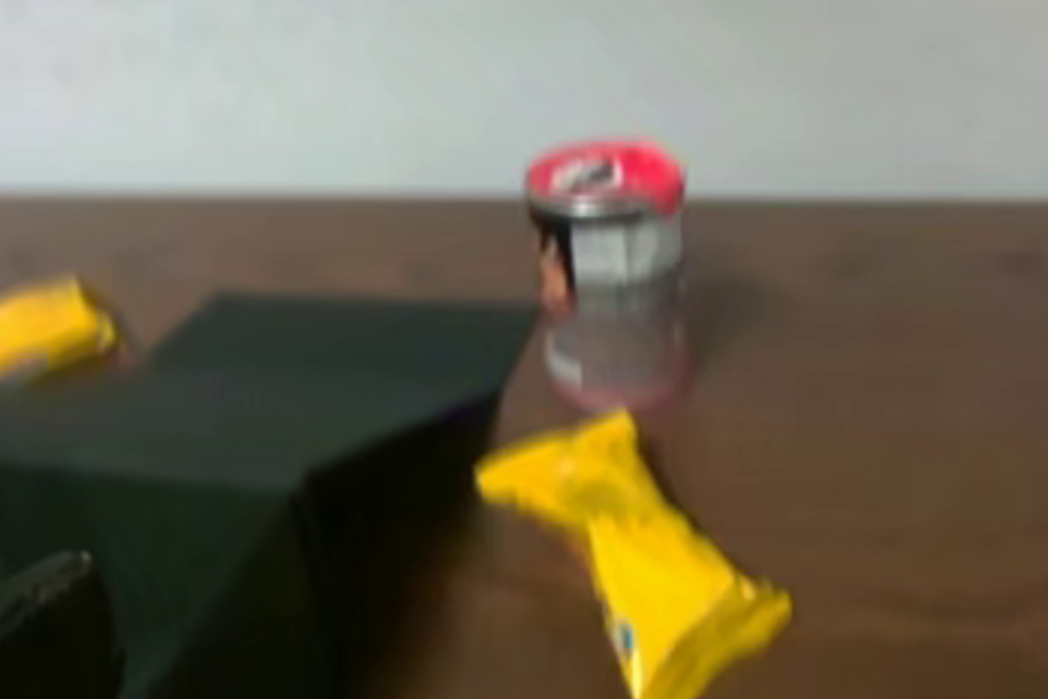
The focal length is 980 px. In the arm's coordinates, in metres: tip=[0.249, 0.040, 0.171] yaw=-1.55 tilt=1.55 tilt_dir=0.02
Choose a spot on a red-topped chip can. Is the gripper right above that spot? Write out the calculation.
Red-topped chip can: at (606, 230)
Spot straight below the gripper: below the picture
Offset right in the picture ≈ 0.002 m
Offset up in the picture ≈ 0.294 m
Picture right, in the arm's axes = (cos(yaw), sin(yaw)) = (cos(-1.55), sin(-1.55)) = (0.021, -1.000)
Picture up, in the arm's axes = (-sin(yaw), cos(yaw)) = (1.000, 0.021)
Move = offset right * picture right + offset up * picture up = 0.002 * (0.021, -1.000) + 0.294 * (1.000, 0.021) = (0.294, 0.004) m
Target = tip + move = (0.249, 0.040) + (0.294, 0.004) = (0.543, 0.044) m
Length of the move = sqrt(0.294^2 + 0.004^2) = 0.294 m
Lined up (within 0.02 m)? 0.294 >= 0.02, so no
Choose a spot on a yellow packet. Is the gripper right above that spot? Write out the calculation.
Yellow packet: at (639, 561)
Spot straight below the gripper: below the picture
Offset right in the picture ≈ 0.003 m
Offset up in the picture ≈ 0.168 m
Picture right, in the arm's axes = (cos(yaw), sin(yaw)) = (cos(-1.55), sin(-1.55)) = (0.021, -1.000)
Picture up, in the arm's axes = (-sin(yaw), cos(yaw)) = (1.000, 0.021)
Move = offset right * picture right + offset up * picture up = 0.003 * (0.021, -1.000) + 0.168 * (1.000, 0.021) = (0.168, 0.001) m
Target = tip + move = (0.249, 0.040) + (0.168, 0.001) = (0.417, 0.041) m
Length of the move = sqrt(0.168^2 + 0.001^2) = 0.168 m
Lined up (within 0.02 m)? 0.168 >= 0.02, so no
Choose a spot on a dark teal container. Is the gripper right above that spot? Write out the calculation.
Dark teal container: at (188, 486)
Spot straight below the gripper: below the picture
Offset right in the picture ≈ -0.129 m
Offset up in the picture ≈ 0.164 m
Picture right, in the arm's axes = (cos(yaw), sin(yaw)) = (cos(-1.55), sin(-1.55)) = (0.021, -1.000)
Picture up, in the arm's axes = (-sin(yaw), cos(yaw)) = (1.000, 0.021)
Move = offset right * picture right + offset up * picture up = -0.129 * (0.021, -1.000) + 0.164 * (1.000, 0.021) = (0.161, 0.132) m
Target = tip + move = (0.249, 0.040) + (0.161, 0.132) = (0.410, 0.172) m
Length of the move = sqrt(0.161^2 + 0.132^2) = 0.208 m
Lined up (within 0.02 m)? 0.208 >= 0.02, so no
